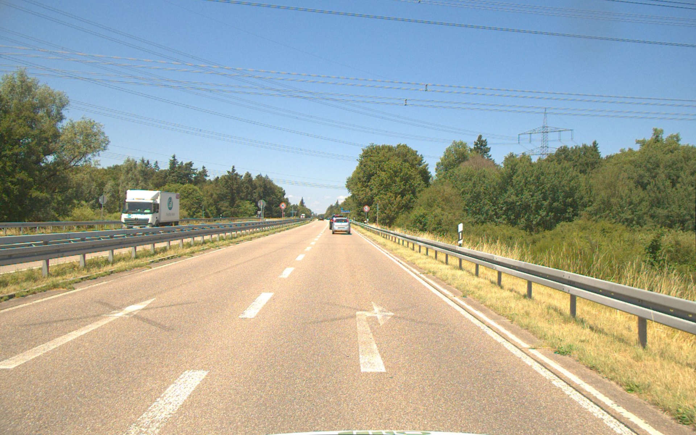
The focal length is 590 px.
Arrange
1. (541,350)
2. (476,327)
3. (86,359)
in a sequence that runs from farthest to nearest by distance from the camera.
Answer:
1. (476,327)
2. (541,350)
3. (86,359)

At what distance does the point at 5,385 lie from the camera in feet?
17.5

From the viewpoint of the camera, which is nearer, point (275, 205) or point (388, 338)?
point (388, 338)

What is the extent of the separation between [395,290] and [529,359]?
6193 millimetres

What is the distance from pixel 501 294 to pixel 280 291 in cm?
446

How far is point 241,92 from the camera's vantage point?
4526cm

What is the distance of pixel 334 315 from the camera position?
9.31m

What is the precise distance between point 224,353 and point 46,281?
320 inches

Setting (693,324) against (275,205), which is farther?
(275,205)

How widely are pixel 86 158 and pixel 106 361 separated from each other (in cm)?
5900

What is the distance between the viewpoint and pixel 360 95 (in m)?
47.0

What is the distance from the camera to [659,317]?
638 cm

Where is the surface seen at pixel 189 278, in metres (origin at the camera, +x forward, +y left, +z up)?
(14.43, 4.06, -1.52)

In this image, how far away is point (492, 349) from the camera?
22.9 ft

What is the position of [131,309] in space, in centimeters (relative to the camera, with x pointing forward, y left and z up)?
(968, 368, -150)

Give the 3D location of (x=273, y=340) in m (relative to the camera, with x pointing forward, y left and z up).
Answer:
(7.36, 1.01, -1.51)

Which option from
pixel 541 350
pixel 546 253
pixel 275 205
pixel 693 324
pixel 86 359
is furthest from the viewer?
pixel 275 205

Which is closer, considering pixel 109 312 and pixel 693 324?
pixel 693 324

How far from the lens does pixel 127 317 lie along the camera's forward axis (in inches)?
355

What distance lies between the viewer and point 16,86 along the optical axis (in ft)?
179

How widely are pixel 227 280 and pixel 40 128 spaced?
173 feet

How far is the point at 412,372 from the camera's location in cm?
598

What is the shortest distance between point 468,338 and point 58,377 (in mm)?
4721
